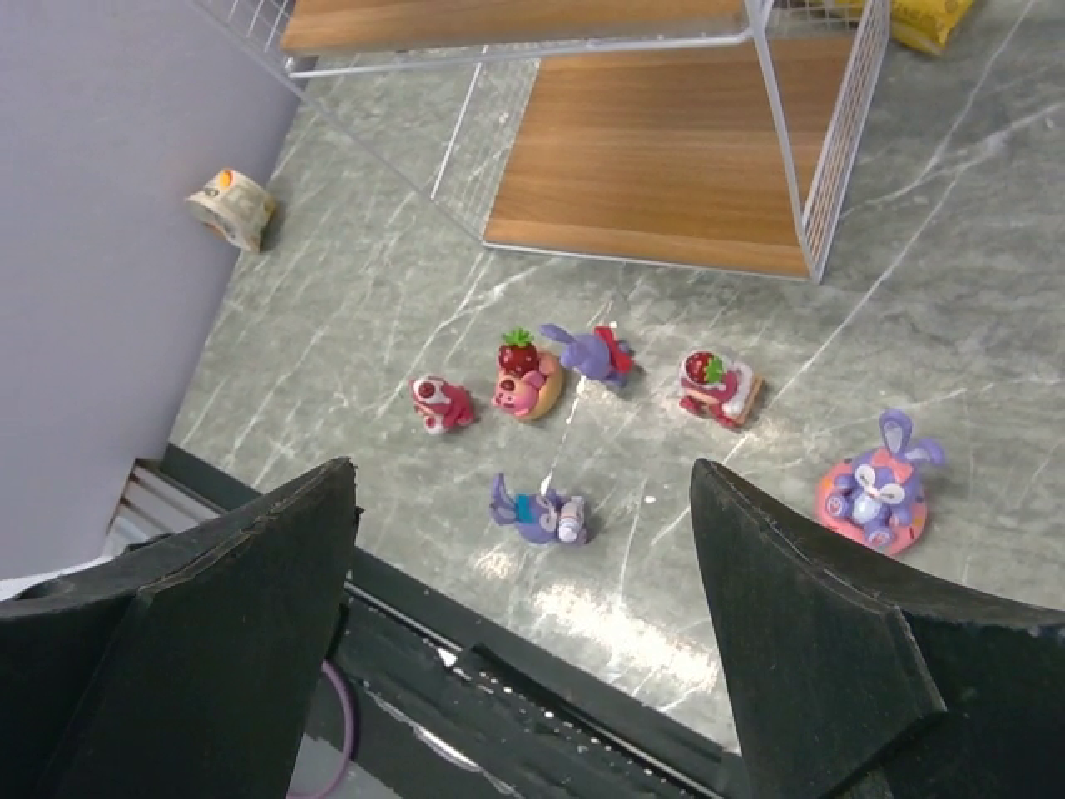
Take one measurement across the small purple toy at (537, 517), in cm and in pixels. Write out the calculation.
True size ~ 3.9 cm
Endpoints: (530, 542), (545, 491)
Apparent size = sqrt((545 - 530)**2 + (542 - 491)**2) = 53 px
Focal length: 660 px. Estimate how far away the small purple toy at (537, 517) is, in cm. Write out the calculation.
Distance = focal length * true size / apparent size = 660 * 3.9 / 53 = 48.6 cm
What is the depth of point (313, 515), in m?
0.122
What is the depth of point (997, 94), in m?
0.434
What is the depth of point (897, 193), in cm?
44.9
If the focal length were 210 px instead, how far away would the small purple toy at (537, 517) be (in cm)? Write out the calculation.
Distance = focal length * true size / apparent size = 210 * 3.9 / 53 = 15.5 cm
